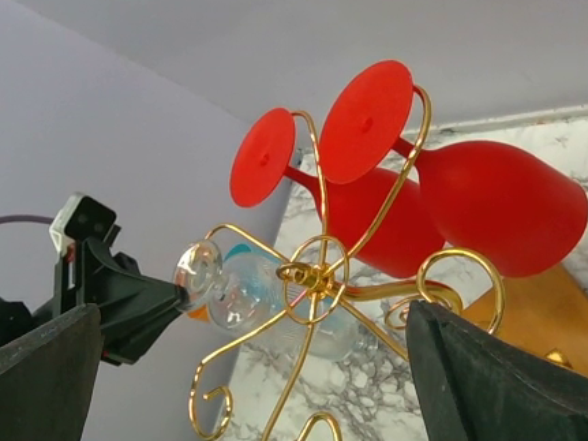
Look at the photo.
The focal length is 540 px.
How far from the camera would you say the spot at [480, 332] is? 11.5 centimeters
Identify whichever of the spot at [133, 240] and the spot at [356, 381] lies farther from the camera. the spot at [133, 240]
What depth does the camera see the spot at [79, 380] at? 12.9 centimeters
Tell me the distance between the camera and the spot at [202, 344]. 94.5 centimeters
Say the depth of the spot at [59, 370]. 11.7 centimeters
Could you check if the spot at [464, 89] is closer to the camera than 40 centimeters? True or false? false
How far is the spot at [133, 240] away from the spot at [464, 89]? 55.0 centimeters
